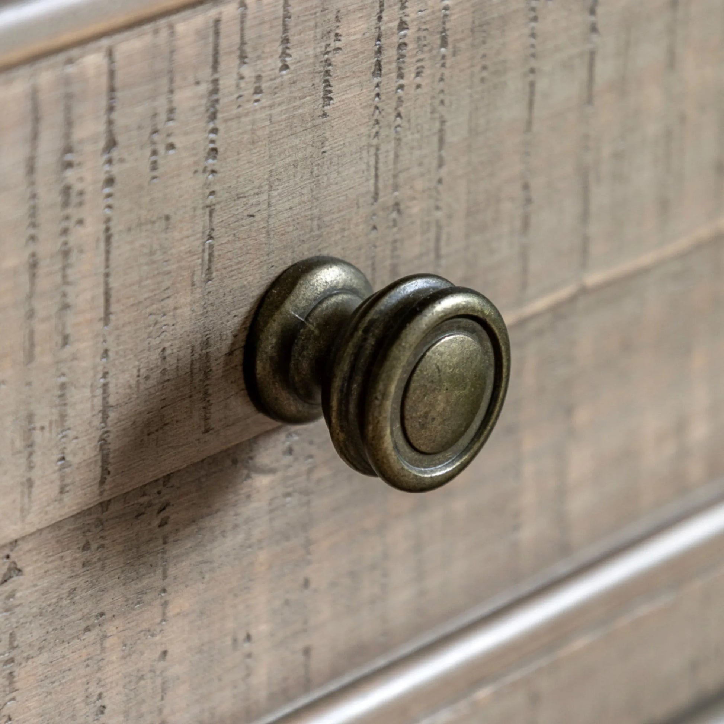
> Estimate how far from the lens the knob center disc is. I need it in centimeters. Digits only.
26.0
> How far from the camera would you say the knob outer ring is, in centimeters? Digits only.
25.0
> Give an estimate of the distance between the knob outer ring located at 393,379 and the knob center disc located at 445,393. I need it in centimeters. Digits only.
1.3
> Compute the depth of the surface at 487,521 in camera coordinates. I need it in centimeters. Digits only.
33.3
> What distance is the surface at 253,215 from the camera at, in centimeters? Digits only.
26.3
